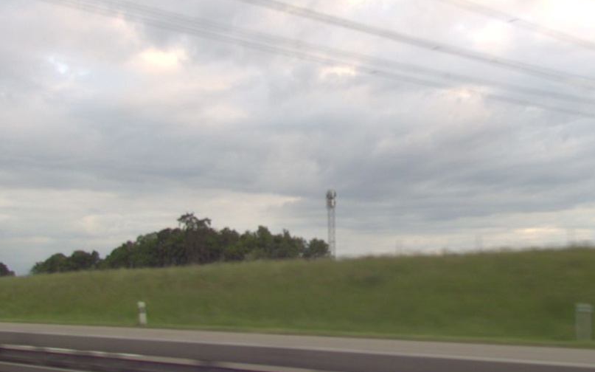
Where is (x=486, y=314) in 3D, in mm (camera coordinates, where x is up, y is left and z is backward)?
(-4487, -6814, -25979)

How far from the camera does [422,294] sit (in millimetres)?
29531

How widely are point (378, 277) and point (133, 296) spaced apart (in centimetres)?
1669

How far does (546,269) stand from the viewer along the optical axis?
29.3 m

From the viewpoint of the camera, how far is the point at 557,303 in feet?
79.4

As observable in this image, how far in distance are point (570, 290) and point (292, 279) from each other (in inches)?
641

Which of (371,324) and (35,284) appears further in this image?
(35,284)

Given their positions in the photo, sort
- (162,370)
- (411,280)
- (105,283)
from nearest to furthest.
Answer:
(162,370)
(411,280)
(105,283)

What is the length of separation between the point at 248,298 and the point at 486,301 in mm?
12062

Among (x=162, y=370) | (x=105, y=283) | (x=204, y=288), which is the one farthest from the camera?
(x=105, y=283)

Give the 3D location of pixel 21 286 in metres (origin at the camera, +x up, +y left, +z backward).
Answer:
(-7.37, 20.57, -55.03)

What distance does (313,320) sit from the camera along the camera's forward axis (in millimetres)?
29608

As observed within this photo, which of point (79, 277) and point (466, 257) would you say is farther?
point (79, 277)

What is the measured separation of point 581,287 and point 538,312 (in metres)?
2.59

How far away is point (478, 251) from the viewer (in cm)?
3823

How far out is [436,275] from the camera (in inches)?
1221

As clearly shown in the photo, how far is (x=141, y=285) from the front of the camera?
152 ft

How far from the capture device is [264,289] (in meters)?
36.9

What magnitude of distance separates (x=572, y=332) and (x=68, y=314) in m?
30.4

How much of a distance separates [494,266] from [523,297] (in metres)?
4.63

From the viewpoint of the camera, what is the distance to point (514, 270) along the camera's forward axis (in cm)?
3008

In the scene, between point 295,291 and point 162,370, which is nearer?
point 162,370

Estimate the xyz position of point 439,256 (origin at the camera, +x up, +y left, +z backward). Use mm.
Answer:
(-3646, -7516, -38726)
